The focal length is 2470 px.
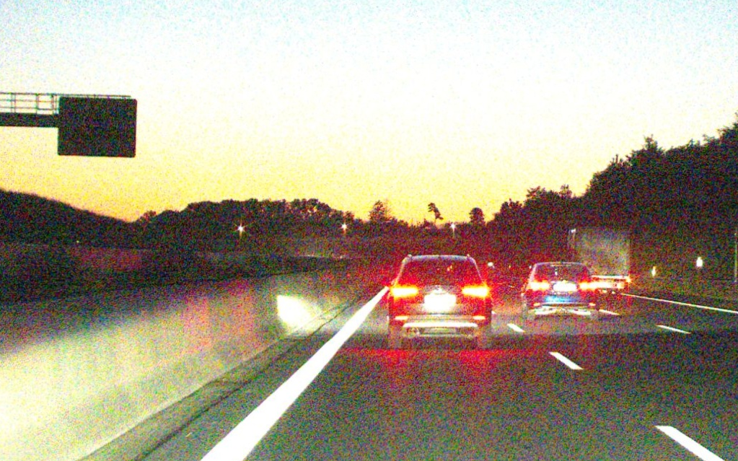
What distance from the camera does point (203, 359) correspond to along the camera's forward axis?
1122 inches

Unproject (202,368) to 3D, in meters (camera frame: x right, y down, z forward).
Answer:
(-1.88, 1.55, 27.92)

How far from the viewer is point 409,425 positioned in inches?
876

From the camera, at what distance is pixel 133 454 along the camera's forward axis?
63.3 ft

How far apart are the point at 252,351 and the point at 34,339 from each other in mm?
17747

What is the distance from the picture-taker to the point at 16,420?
635 inches

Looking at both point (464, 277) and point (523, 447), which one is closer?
point (523, 447)

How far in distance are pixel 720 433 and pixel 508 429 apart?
6.20 ft

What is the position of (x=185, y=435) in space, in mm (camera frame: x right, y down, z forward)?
(-1574, 1744, 21224)

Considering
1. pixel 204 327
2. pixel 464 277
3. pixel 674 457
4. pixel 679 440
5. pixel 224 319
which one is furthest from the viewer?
pixel 464 277

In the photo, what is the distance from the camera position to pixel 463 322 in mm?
39549

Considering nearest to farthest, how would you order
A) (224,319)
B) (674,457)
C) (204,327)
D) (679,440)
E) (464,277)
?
(674,457) → (679,440) → (204,327) → (224,319) → (464,277)

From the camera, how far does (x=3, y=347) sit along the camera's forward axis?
52.5 feet

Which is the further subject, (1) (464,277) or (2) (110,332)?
(1) (464,277)

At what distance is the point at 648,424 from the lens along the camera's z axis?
2245 centimetres

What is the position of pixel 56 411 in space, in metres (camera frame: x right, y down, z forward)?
(-2.24, 1.29, 17.76)

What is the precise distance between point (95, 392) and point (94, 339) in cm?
44

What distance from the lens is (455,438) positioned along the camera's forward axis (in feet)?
68.1

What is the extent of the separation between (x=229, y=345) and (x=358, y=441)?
12215 millimetres

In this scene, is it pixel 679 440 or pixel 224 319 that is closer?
pixel 679 440

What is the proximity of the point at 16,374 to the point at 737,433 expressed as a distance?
750 centimetres

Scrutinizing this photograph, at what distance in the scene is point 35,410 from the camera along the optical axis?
16.8 metres

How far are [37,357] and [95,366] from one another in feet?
9.42
